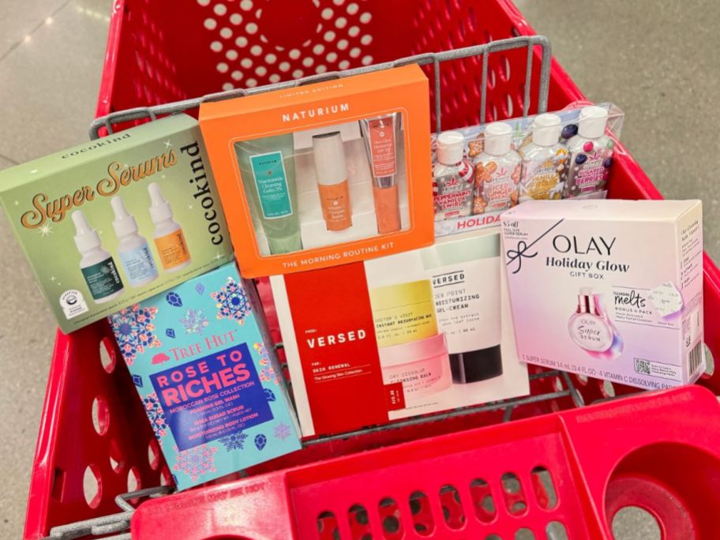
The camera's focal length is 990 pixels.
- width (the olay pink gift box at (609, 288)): 16.3 cm.
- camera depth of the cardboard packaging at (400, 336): 79.5 cm.
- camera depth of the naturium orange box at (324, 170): 71.5 cm.
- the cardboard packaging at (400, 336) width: 17.9 cm.
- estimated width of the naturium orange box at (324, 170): 15.3 cm.
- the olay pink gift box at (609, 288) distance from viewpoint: 72.6 cm.
